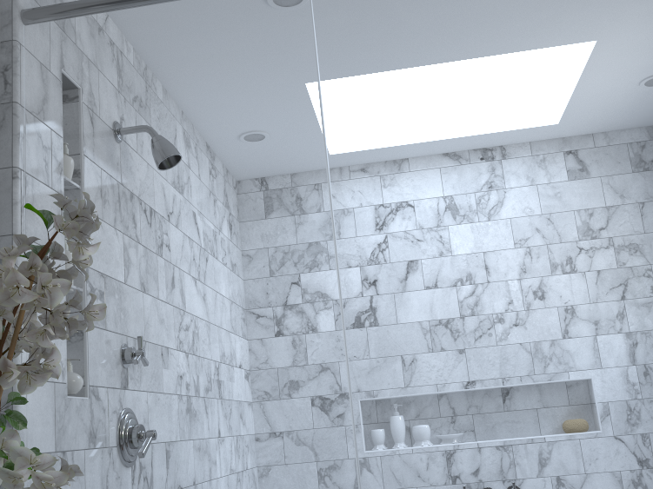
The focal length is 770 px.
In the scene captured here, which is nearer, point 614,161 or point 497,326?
point 497,326

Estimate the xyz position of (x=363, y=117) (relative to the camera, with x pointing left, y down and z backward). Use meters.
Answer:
(-0.33, -1.14, -6.95)

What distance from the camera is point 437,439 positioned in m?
5.61

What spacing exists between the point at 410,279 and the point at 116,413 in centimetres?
264

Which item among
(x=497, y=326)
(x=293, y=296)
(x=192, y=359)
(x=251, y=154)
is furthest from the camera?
(x=251, y=154)

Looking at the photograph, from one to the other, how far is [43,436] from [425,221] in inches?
138

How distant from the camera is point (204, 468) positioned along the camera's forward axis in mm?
5044

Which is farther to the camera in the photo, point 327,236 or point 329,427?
point 327,236

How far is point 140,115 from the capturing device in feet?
20.1

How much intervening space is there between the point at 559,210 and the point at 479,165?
0.79 m

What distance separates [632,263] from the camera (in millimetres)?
5978

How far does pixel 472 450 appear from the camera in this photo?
5.42 m

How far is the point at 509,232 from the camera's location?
630cm

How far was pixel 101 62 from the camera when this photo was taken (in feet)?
19.9

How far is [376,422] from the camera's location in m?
5.80

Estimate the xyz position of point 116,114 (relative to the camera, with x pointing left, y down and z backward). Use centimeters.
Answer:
(164, -102, -597)

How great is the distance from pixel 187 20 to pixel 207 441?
336 cm

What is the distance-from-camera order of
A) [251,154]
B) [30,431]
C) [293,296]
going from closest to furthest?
[30,431]
[293,296]
[251,154]

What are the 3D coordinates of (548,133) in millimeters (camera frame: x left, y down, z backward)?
(-1882, -945, -6611)

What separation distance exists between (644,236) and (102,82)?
4410 millimetres

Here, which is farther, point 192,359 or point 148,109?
point 148,109

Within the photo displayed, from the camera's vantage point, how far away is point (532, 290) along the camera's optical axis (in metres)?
6.00

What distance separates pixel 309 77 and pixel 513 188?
193 cm
